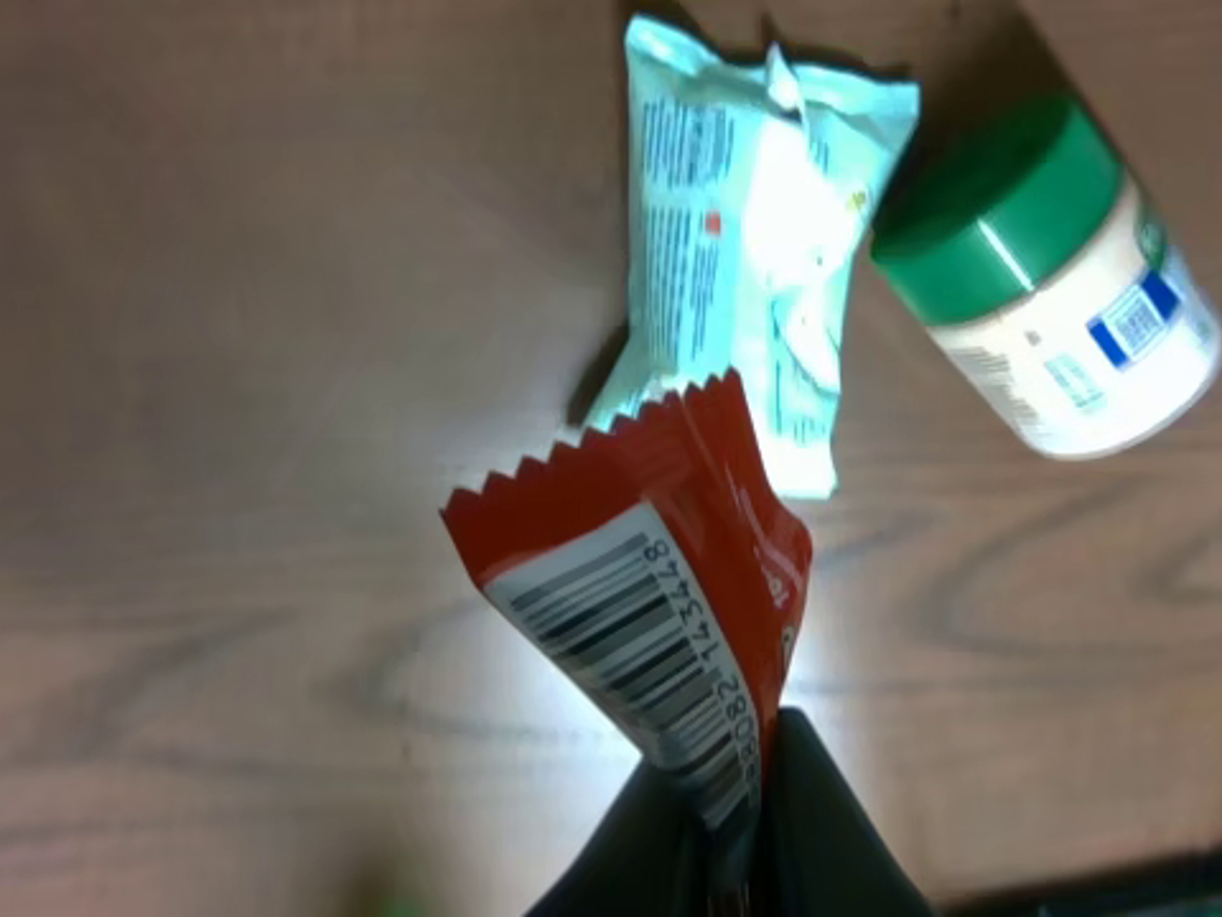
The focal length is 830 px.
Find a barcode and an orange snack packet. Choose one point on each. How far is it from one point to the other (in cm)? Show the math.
Barcode: at (604, 599), depth ≈ 6.6 cm
Orange snack packet: at (632, 546), depth ≈ 6.6 cm
Difference in the image plane ≈ 0.5 cm
Depth difference = 6.6 − 6.6 = 0.0 cm
Total distance = √(difference in the image plane² + depth difference²) = √(0.5² + 0.0²) = 0.5 cm
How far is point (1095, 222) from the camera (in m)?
0.202
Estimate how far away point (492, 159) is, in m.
0.233
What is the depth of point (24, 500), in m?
0.245
